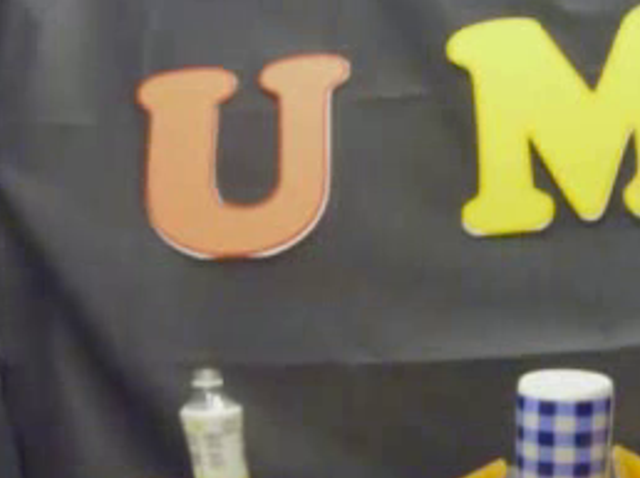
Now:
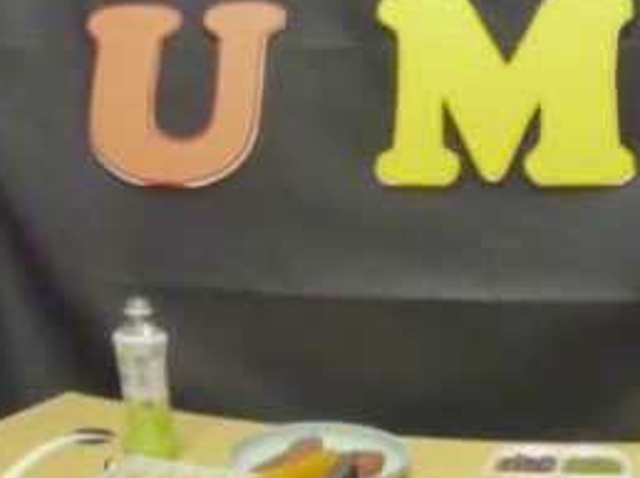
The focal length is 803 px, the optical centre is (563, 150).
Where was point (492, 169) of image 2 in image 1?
[590, 206]
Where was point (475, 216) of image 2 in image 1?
[576, 259]
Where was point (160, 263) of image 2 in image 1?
[235, 342]
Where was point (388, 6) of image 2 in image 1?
[457, 44]
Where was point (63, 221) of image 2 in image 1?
[127, 303]
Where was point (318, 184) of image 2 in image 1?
[402, 241]
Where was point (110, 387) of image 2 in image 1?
[182, 473]
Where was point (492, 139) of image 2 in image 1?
[586, 174]
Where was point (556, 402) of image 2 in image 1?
out of view
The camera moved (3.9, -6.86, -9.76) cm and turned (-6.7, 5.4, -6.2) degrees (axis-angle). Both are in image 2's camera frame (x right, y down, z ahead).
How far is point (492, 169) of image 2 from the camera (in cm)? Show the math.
Match in image 1: (590, 206)
Lens distortion: too large to triangulate
Depth by eye ≈ 107.0 cm
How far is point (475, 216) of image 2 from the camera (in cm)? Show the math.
Match in image 1: (576, 259)
Lens distortion: too large to triangulate
Depth by eye ≈ 106.4 cm
